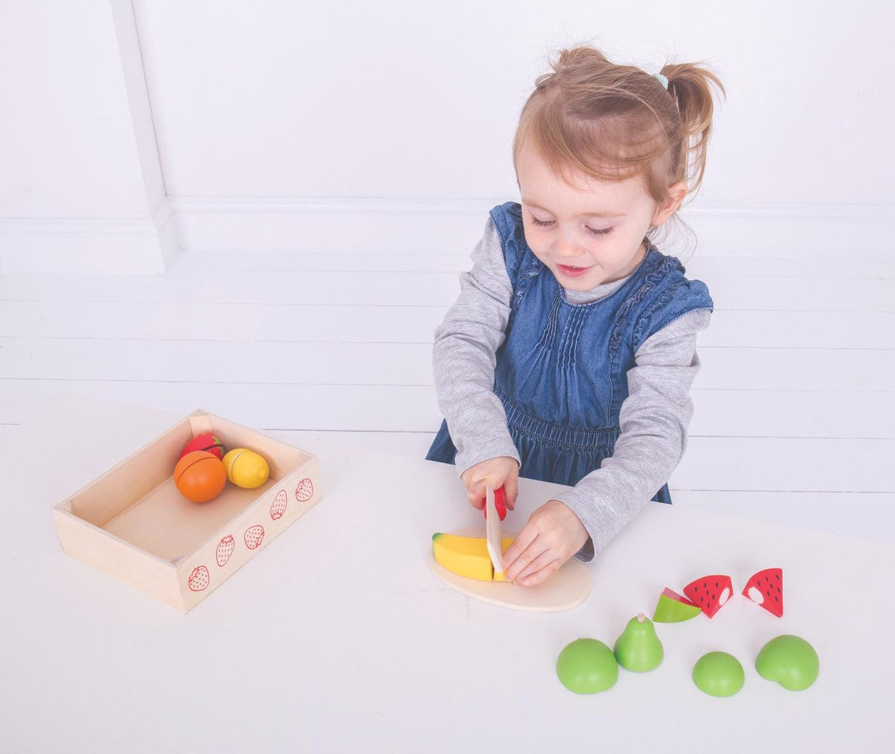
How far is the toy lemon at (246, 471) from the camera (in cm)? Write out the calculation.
Edge pixels: (225, 468), (270, 468)
Real size: about 4.6 cm
Size in pixels = 270 - 225 = 45 px
Focal length: about 870 px
Depth = focal length * real size / size in pixels = 870 * 4.6 / 45 = 88.9 cm
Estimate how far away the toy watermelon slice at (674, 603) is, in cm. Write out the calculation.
Edge pixels: (654, 610), (701, 610)
Real size: about 4.0 cm
Size in pixels = 701 - 654 = 47 px
Depth = focal length * real size / size in pixels = 870 * 4.0 / 47 = 74.0 cm
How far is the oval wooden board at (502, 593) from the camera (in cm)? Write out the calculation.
Edge pixels: (430, 556), (588, 596)
Real size: about 14.5 cm
Size in pixels = sqrt((588 - 430)^2 + (596 - 556)^2) = 163 px
Depth = focal length * real size / size in pixels = 870 * 14.5 / 163 = 77.4 cm
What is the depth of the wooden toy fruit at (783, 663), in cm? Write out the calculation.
Edge pixels: (755, 663), (819, 663)
Real size: about 5.1 cm
Size in pixels = 819 - 755 = 64 px
Depth = focal length * real size / size in pixels = 870 * 5.1 / 64 = 69.3 cm
